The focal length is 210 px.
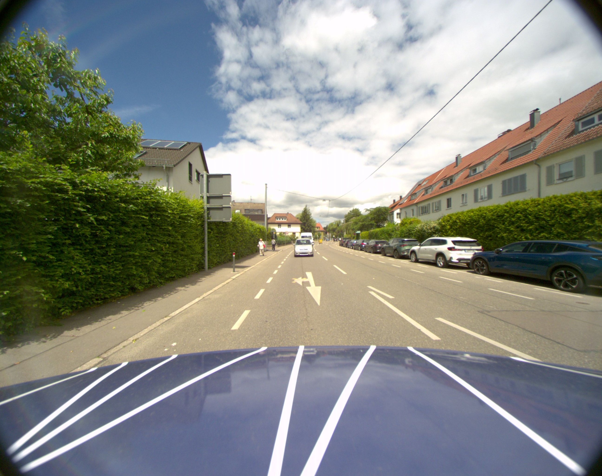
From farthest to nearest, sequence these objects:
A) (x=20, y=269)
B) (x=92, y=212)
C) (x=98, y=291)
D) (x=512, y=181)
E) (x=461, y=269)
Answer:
(x=512, y=181)
(x=461, y=269)
(x=98, y=291)
(x=92, y=212)
(x=20, y=269)

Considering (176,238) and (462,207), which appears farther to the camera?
(462,207)

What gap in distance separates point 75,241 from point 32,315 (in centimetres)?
132

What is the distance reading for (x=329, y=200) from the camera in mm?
30235

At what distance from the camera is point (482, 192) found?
23204mm

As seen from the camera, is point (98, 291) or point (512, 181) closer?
point (98, 291)

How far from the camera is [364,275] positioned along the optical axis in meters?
9.33

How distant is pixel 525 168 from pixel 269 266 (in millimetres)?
23320

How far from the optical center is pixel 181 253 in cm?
779

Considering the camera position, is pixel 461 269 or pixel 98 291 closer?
pixel 98 291

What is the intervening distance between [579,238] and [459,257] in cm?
410

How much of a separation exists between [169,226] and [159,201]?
86cm

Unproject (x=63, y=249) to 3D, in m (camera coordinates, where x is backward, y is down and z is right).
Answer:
(-3.96, 0.16, -4.48)

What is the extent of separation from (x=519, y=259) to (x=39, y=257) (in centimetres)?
1252

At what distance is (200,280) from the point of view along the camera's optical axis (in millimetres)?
8483

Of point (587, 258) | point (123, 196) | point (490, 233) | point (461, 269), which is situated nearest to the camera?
point (123, 196)

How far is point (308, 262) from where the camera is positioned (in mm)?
14600

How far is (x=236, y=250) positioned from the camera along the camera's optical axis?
47.4 ft

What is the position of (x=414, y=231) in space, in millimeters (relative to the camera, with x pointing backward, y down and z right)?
(-20502, -870, 10892)

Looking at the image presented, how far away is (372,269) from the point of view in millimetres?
11148

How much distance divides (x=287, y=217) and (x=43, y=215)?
7336 centimetres

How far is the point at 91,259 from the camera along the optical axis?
435 centimetres

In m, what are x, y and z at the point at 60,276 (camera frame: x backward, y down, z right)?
(-3.77, 0.65, -4.30)
